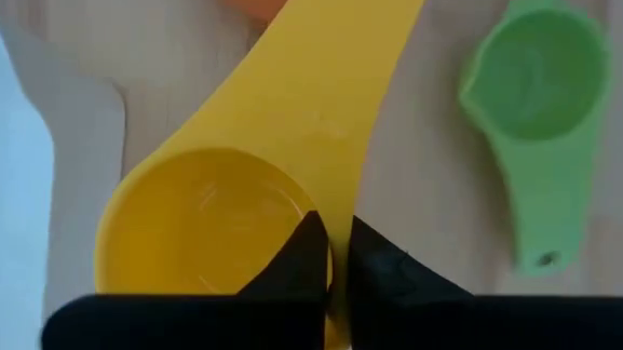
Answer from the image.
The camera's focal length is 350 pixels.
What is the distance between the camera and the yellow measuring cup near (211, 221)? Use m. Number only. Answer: 0.122
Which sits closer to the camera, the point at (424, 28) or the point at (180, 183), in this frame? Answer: point at (180, 183)
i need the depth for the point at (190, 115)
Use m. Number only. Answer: 0.178
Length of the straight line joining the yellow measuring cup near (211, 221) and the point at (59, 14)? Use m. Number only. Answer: 0.146
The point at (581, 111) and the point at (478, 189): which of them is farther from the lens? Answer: point at (478, 189)
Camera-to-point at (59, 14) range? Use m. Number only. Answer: 0.174
